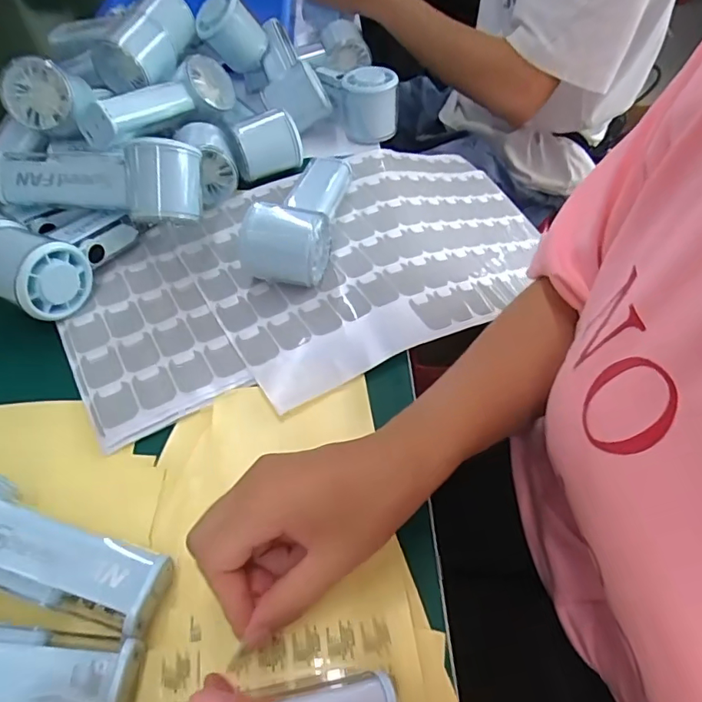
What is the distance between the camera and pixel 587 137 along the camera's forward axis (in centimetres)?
77.5

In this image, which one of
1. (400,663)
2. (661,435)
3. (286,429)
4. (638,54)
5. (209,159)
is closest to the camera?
(661,435)

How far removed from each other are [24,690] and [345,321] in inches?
10.76

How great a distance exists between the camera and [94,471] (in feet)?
1.040

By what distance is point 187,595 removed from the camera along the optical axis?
27.2cm

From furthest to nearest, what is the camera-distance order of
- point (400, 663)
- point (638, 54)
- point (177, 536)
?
point (638, 54)
point (177, 536)
point (400, 663)

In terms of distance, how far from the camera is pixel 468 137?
77.8 centimetres

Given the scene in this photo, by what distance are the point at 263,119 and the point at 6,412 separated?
32.7 cm

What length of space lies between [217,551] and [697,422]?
20.8 cm

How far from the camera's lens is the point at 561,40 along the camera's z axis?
54.3 centimetres

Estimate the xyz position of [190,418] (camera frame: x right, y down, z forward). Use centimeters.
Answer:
(-10.7, 4.5, 34.1)

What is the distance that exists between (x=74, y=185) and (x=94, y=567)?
0.293 meters

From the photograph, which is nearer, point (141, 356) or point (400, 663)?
point (400, 663)

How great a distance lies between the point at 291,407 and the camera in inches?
13.61

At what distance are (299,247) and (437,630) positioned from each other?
0.259 m

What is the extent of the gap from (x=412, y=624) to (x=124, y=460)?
0.197 meters

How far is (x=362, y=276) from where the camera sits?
1.355 ft

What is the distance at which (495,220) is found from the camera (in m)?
0.534

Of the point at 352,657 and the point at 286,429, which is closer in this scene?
the point at 352,657

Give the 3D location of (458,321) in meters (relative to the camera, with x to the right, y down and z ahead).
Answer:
(0.085, -0.023, 0.406)

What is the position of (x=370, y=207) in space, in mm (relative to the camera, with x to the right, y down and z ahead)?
(18, -132, 473)

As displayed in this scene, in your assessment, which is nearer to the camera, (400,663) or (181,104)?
(400,663)

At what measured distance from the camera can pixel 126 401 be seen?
13.52 inches
